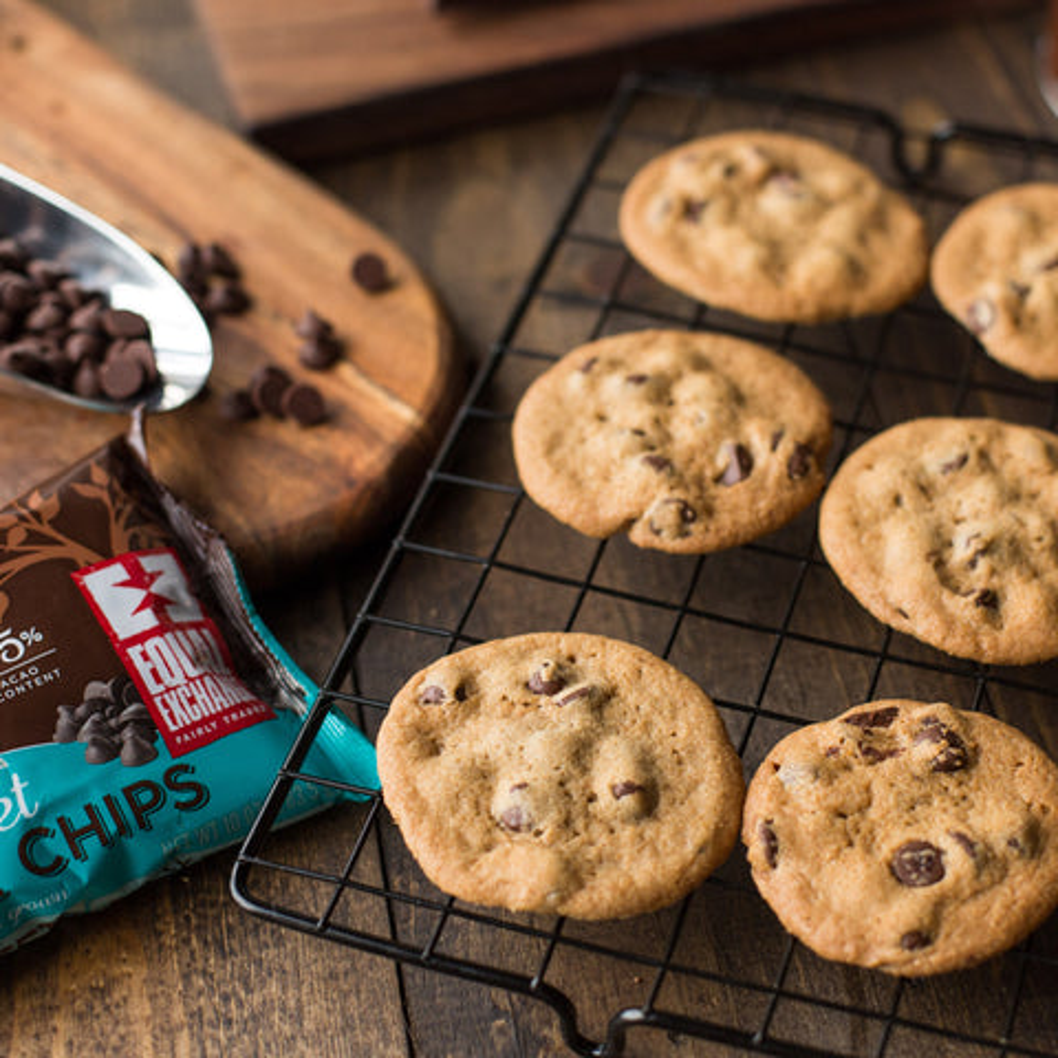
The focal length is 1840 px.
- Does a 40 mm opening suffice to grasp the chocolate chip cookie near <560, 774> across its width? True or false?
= False
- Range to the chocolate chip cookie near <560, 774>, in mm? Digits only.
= 377
